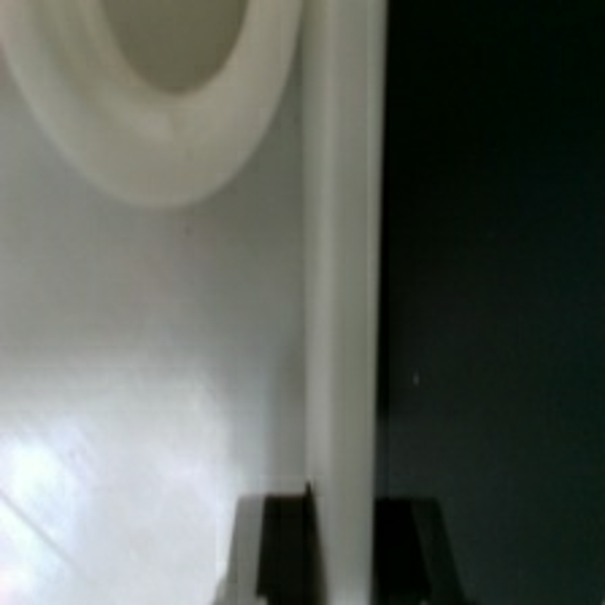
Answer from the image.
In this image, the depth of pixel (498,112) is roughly 11.0 cm.
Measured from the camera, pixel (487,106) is 11.0 cm away.
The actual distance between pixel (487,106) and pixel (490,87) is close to 0.3 cm.
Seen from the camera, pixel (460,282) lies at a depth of 11.8 cm.
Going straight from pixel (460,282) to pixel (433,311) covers 0.9 cm.
